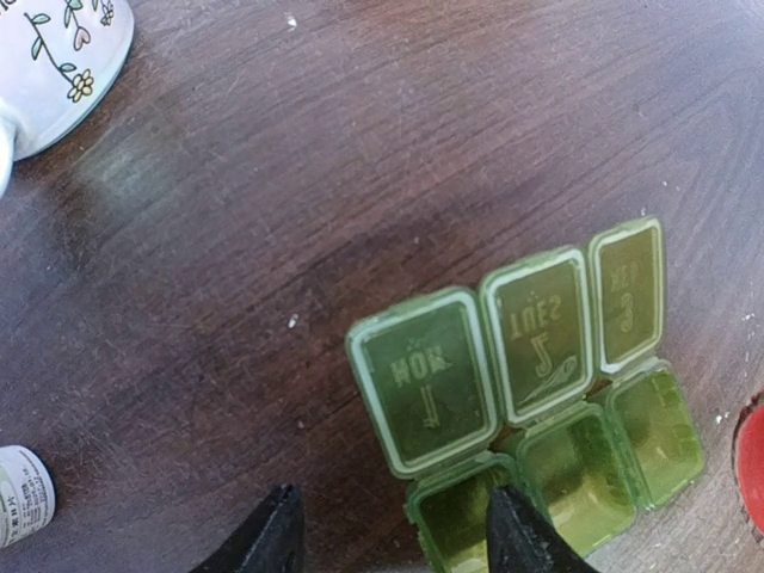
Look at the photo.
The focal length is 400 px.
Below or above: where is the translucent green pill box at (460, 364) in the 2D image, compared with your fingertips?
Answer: Above.
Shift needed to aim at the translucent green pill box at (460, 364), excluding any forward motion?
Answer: Right 1.3 cm and up 3.9 cm.
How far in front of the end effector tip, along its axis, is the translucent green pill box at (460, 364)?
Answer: ~0.8 cm.
